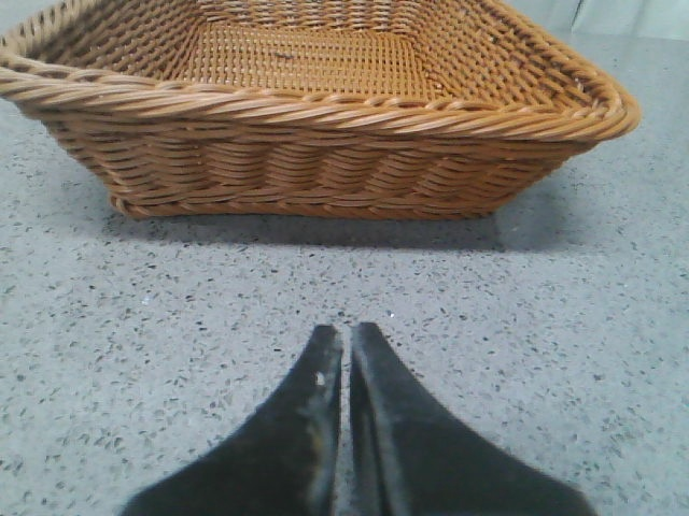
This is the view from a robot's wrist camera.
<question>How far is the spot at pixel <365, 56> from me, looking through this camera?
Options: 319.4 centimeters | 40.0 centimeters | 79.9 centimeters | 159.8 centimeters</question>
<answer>40.0 centimeters</answer>
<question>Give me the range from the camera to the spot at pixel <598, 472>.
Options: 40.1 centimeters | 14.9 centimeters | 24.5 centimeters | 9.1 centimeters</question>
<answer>14.9 centimeters</answer>
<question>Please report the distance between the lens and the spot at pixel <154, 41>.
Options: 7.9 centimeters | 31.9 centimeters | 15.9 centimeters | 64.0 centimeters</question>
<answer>31.9 centimeters</answer>
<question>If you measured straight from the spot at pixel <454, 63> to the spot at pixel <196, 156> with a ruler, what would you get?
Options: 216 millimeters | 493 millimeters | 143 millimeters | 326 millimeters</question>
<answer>216 millimeters</answer>
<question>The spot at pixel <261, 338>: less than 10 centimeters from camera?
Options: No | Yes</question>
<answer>No</answer>
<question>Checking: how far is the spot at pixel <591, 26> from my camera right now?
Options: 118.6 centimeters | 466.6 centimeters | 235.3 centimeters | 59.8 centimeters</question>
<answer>59.8 centimeters</answer>
